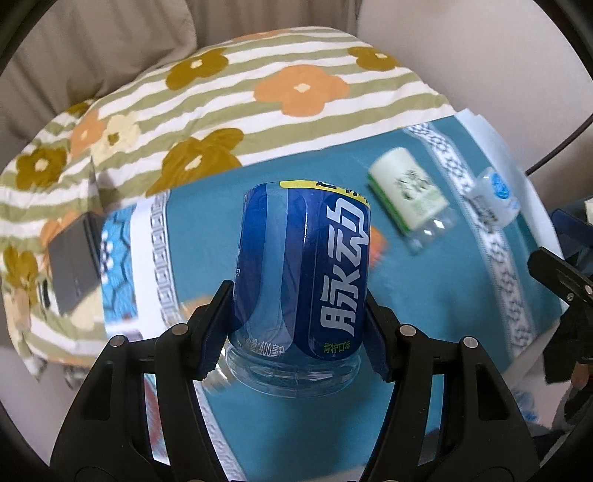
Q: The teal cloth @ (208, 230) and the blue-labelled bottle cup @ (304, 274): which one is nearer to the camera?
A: The blue-labelled bottle cup
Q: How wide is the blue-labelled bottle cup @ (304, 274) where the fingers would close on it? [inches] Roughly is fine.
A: 2 inches
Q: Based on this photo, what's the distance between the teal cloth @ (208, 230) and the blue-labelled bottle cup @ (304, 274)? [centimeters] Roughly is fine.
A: 21 centimeters
